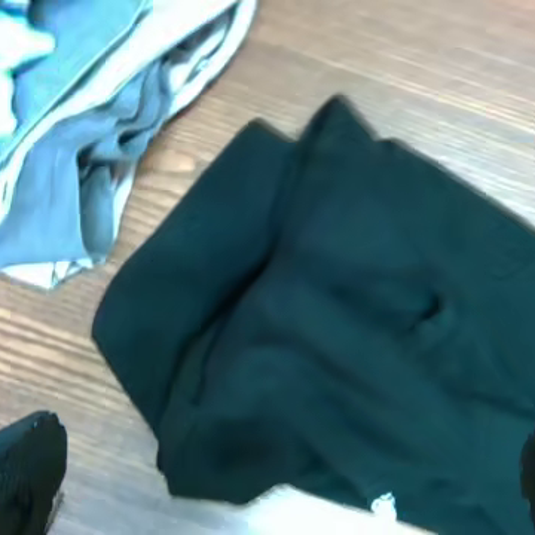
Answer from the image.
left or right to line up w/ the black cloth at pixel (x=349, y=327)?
right
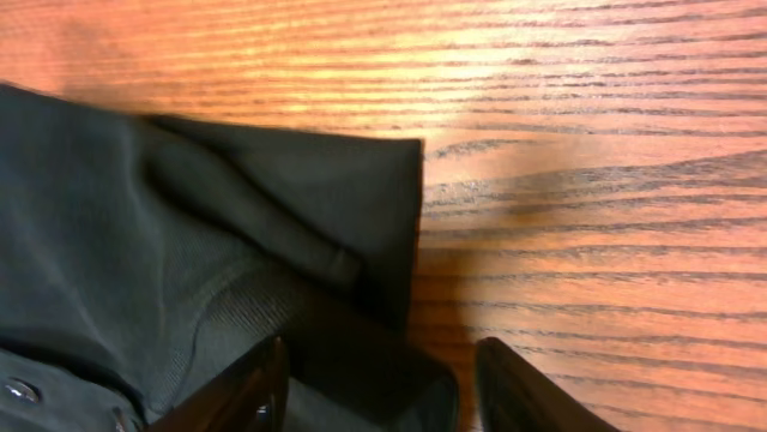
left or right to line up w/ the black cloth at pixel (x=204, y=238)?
left
